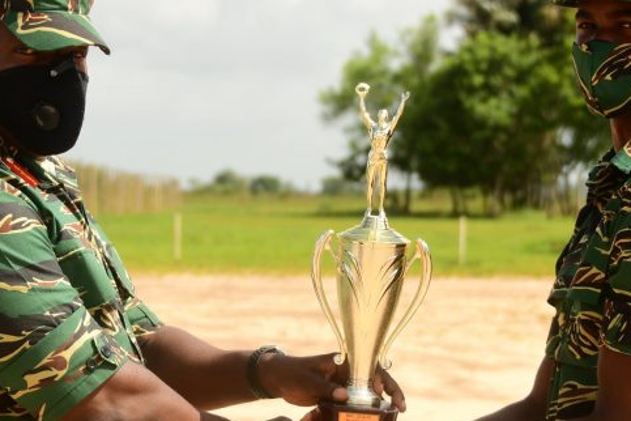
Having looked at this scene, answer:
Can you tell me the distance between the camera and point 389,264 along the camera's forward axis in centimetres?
391

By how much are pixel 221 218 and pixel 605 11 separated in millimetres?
50877

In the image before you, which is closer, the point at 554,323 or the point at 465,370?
the point at 554,323

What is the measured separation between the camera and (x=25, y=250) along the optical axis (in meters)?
3.13

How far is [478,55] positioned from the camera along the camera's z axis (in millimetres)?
61653

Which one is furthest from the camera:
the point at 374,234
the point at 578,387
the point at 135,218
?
the point at 135,218

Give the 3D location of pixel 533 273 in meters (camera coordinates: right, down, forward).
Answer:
(4.51, 1.31, 23.58)

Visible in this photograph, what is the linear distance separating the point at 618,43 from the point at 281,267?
21.5 metres

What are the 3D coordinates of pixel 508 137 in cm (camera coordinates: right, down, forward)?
(1068, -400, 6305)

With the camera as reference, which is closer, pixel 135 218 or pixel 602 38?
pixel 602 38

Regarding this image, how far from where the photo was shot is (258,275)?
22896 mm

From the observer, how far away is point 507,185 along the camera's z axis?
65889mm

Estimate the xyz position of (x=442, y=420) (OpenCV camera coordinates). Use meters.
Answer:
(1.08, 1.79, 9.77)

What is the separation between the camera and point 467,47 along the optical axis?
208 ft

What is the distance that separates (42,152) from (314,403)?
146 cm

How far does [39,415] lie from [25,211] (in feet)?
1.85

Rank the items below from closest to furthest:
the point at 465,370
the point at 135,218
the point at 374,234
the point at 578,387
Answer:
the point at 578,387
the point at 374,234
the point at 465,370
the point at 135,218

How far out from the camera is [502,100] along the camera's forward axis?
6210cm

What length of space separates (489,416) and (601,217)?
102 cm

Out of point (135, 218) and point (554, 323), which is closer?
point (554, 323)

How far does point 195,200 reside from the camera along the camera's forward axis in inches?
3153

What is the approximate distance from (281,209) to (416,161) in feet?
32.9

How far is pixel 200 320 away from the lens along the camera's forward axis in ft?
51.3
